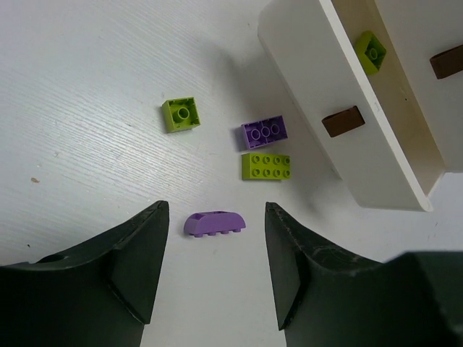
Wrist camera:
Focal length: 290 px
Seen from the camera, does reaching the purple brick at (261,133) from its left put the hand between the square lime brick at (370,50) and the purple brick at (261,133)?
No

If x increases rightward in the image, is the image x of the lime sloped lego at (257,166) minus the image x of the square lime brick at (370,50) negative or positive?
Negative

